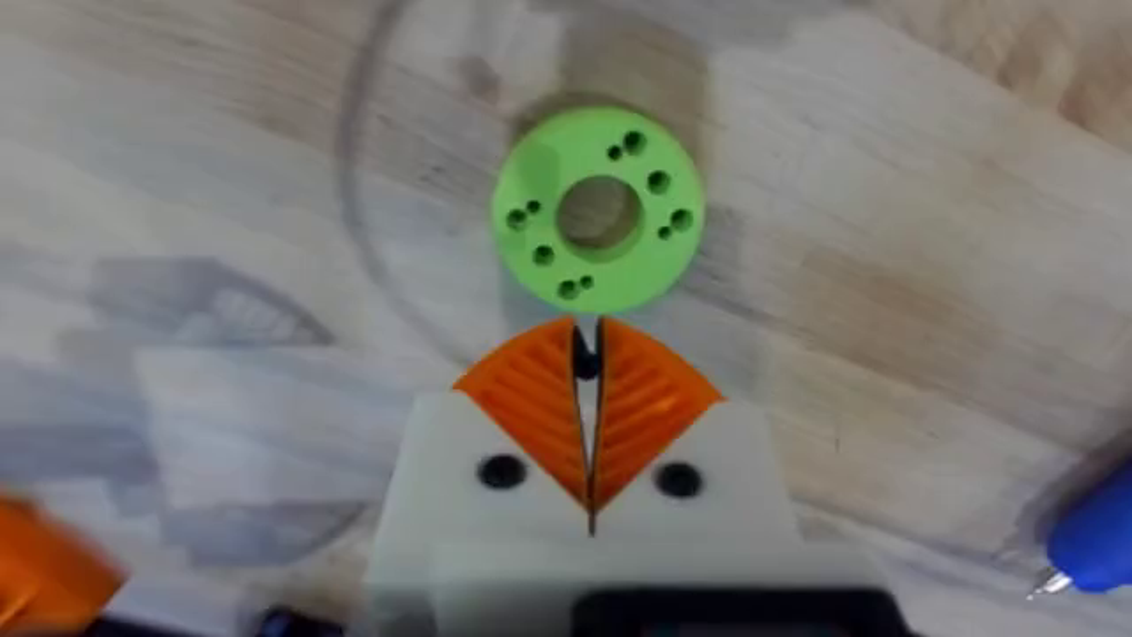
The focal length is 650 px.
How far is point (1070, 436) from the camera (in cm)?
36.4
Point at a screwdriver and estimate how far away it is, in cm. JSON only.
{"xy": [1090, 538], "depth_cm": 35.2}
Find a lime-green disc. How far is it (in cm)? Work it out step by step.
Pixel: (595, 142)
Opposite edges: (492, 210), (703, 210)
Size in pixels = 703 - 492 = 211 px
Actual size: about 8.9 cm
Depth = focal length * actual size / size in pixels = 650 * 8.9 / 211 = 27.4 cm
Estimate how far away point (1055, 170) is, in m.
0.300
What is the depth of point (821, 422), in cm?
35.0
